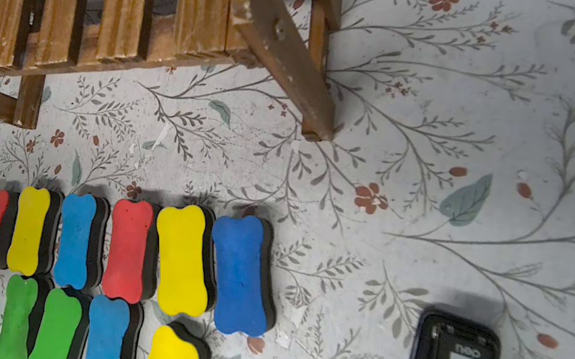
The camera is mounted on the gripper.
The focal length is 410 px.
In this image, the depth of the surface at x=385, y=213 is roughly 0.282 meters.
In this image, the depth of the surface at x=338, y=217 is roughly 0.287 meters.
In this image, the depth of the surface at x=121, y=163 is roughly 0.336 meters.
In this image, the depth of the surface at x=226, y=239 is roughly 0.281 meters.
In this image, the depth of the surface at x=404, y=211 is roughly 0.279 meters.
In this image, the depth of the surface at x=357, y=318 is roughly 0.276 meters.
